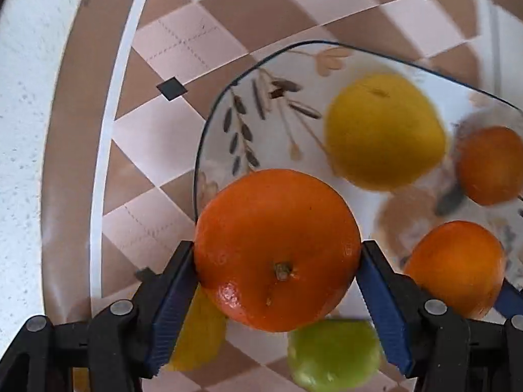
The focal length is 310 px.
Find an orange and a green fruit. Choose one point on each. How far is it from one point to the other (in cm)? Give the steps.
Orange: pixel (278, 241), depth: about 9.6 cm
Green fruit: pixel (334, 356), depth: about 14.9 cm
Offset across the image: about 9.0 cm
Depth offset = 14.9 - 9.6 = 5.3 cm
Total distance = sqrt(offset across the image^2 + depth offset^2) = sqrt(9.0^2 + 5.3^2) = 10.4 cm
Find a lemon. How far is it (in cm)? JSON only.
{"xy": [385, 136], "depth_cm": 12.9}
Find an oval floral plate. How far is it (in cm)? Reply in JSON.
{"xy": [267, 120], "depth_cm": 17.5}
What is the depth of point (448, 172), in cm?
19.8
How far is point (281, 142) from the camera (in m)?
0.18
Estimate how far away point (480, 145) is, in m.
0.17
